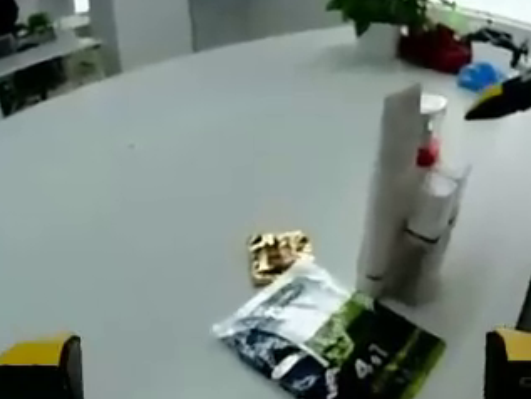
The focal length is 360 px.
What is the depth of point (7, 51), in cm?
245.5
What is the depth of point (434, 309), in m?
0.280
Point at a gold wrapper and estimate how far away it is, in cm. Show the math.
Location: (273, 250)
Endpoints: (250, 260), (302, 256)
Size in pixels = sqrt((302 - 250)^2 + (260 - 256)^2) = 52 px
Physical size ≈ 5.1 cm
Depth = focal length * physical size / size in pixels = 360 * 5.1 / 52 = 35.3 cm
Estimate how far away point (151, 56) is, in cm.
267.0
